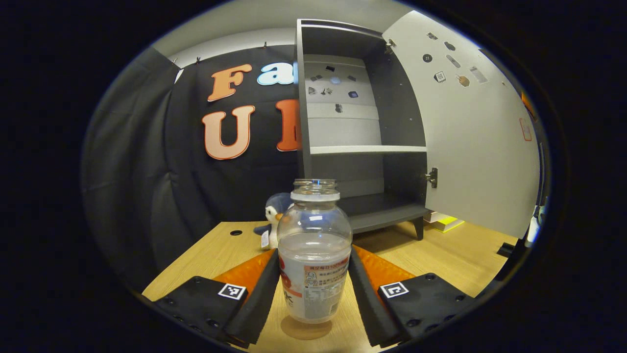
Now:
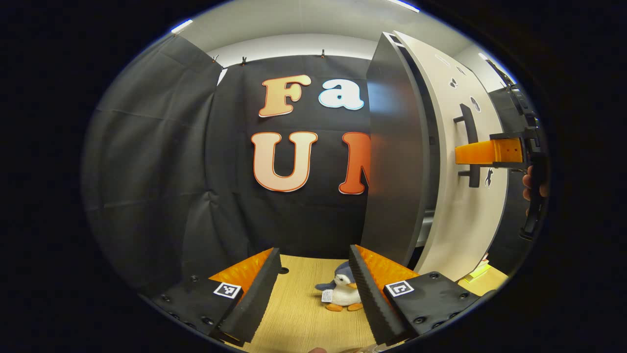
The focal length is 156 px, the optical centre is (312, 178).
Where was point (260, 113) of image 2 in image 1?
[209, 99]
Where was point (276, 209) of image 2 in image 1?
[226, 177]
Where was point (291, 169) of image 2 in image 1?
[235, 138]
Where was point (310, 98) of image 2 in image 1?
[250, 81]
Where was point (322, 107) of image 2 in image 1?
[259, 86]
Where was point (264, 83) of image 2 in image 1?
[213, 75]
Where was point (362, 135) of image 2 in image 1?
[292, 101]
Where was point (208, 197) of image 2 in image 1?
[169, 177]
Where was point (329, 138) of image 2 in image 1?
[266, 108]
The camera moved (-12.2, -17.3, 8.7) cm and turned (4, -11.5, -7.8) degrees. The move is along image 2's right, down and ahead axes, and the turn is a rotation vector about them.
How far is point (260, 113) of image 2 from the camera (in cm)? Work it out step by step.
In image 1: (209, 99)
Lens distortion: too large to triangulate
Depth: about 72.7 cm
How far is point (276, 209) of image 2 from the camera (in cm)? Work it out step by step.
In image 1: (226, 177)
Lens distortion: too large to triangulate
Depth: about 72.8 cm
